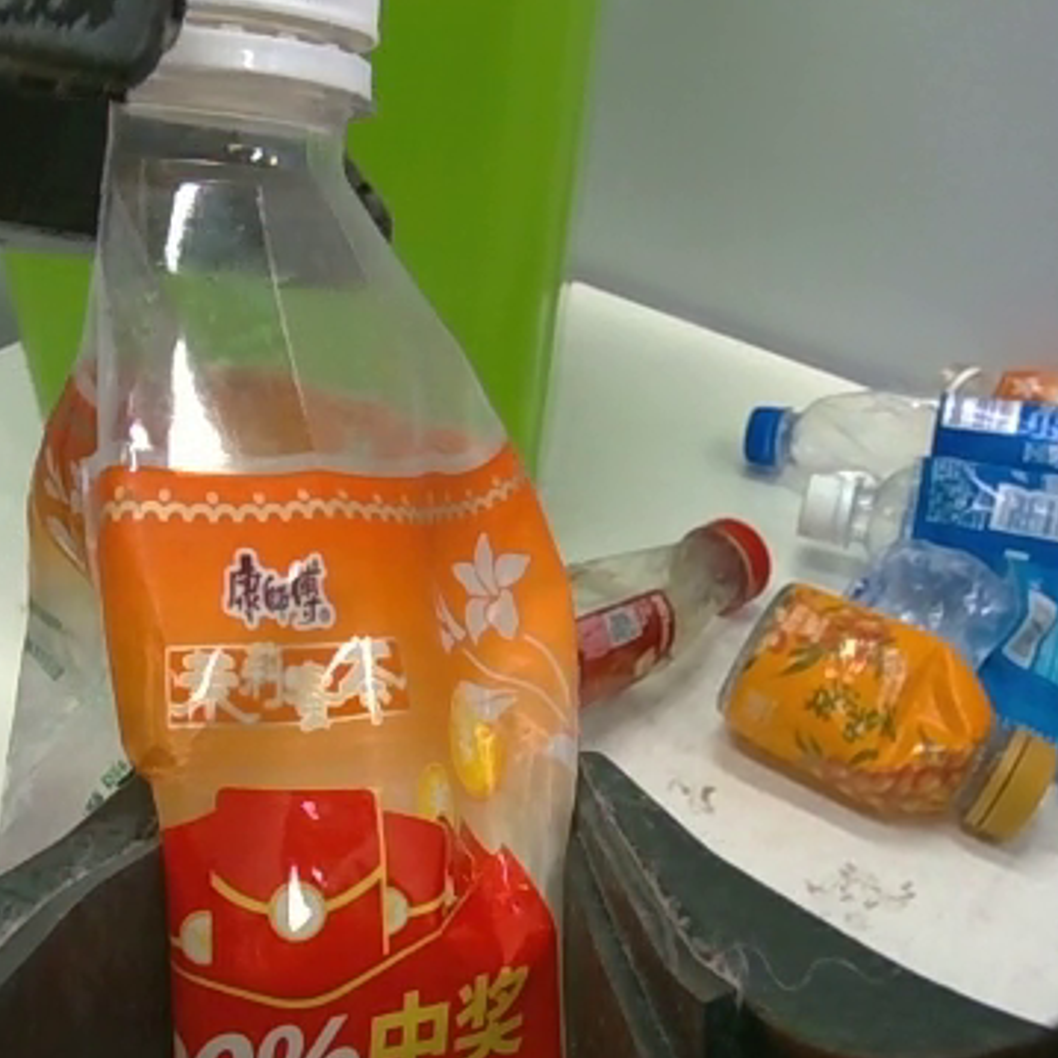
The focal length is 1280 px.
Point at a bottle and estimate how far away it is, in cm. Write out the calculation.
Location: (655, 590)
Endpoints: (636, 551), (685, 649)
Apparent size = sqrt((685 - 636)**2 + (649 - 551)**2) = 110 px
True size ~ 4.8 cm
Depth = focal length * true size / apparent size = 1280 * 4.8 / 110 = 55.9 cm
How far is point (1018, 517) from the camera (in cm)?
54.2
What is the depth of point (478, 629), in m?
0.12
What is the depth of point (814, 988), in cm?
7.9
